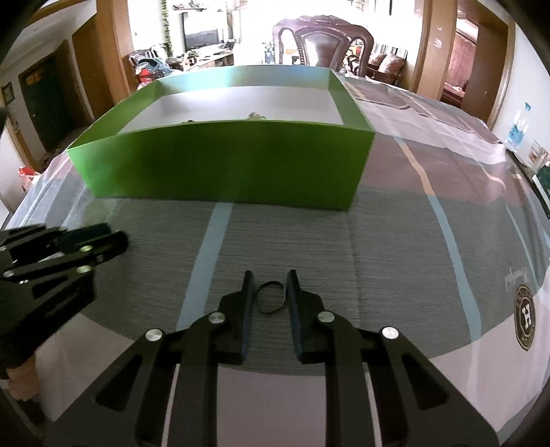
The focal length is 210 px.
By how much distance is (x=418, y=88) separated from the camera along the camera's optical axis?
53.26 inches

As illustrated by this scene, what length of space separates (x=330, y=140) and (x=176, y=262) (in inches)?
5.17

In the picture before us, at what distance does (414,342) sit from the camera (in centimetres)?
10.0

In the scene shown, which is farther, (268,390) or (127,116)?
(127,116)

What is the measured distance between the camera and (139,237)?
6.02 inches

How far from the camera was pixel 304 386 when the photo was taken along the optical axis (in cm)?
9.1

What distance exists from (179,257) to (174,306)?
0.037 metres

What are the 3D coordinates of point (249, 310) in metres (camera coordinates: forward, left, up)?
(0.087, 0.010, -0.038)

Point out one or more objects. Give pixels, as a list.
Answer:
- dark wooden chair (325,41)

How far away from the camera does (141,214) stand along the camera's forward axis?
0.167m

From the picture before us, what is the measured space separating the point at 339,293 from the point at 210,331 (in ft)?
0.287

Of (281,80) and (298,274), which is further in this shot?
(281,80)

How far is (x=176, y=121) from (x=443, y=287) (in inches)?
15.08

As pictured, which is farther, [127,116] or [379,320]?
[127,116]

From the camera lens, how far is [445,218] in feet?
0.531

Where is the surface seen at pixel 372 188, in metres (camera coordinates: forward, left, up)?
(0.184, -0.096, 0.034)

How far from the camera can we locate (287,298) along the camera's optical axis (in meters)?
0.125

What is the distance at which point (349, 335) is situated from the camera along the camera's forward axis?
0.214 ft
